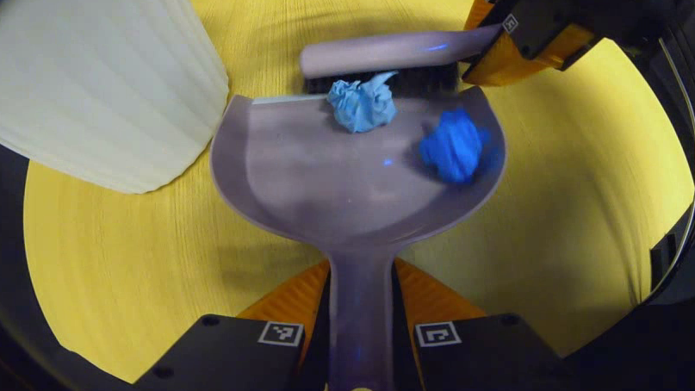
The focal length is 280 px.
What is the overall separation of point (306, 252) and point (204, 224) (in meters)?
0.094

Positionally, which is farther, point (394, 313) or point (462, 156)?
point (462, 156)

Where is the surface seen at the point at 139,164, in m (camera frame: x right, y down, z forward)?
(-0.161, -0.022, 0.167)

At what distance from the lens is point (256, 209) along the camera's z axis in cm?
16.9

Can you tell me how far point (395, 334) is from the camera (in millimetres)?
86

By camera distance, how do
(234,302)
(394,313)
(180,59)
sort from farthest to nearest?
(234,302)
(180,59)
(394,313)

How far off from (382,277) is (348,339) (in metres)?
0.036

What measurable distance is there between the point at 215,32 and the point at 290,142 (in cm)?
25.6

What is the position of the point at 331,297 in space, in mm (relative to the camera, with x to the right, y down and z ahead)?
(-7, 50, 111)

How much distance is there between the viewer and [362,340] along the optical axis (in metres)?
0.102

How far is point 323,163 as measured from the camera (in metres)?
0.197

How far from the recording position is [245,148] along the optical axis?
195 millimetres

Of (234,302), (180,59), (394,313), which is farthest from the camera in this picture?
(234,302)

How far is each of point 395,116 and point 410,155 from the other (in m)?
0.040

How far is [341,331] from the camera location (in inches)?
4.19

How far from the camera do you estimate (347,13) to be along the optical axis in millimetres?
275

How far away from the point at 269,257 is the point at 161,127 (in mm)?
137

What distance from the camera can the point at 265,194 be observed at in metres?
0.186

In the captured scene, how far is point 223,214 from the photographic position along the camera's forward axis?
21.6 cm

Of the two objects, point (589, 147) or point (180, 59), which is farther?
point (589, 147)

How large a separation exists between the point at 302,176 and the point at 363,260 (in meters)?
0.090

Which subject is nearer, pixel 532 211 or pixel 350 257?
pixel 350 257

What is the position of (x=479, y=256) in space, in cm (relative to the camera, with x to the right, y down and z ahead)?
(10.2, 5.7, 19.4)
